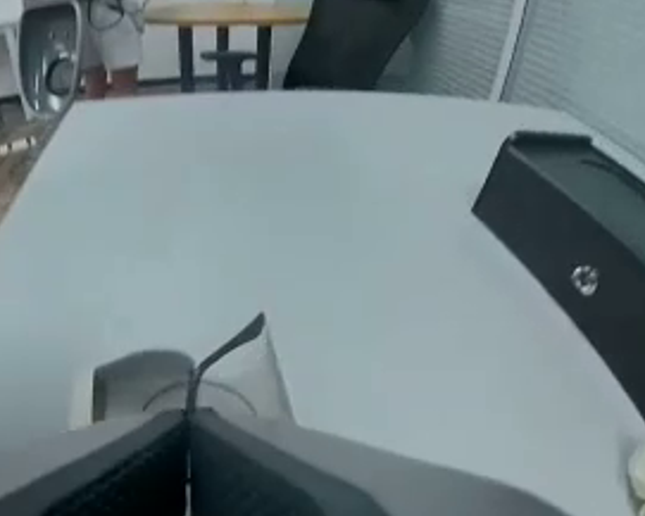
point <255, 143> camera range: 38.9 centimetres.
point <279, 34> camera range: 253.7 centimetres.
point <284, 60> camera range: 254.4 centimetres.
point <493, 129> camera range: 56.2 centimetres.
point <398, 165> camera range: 40.2 centimetres.
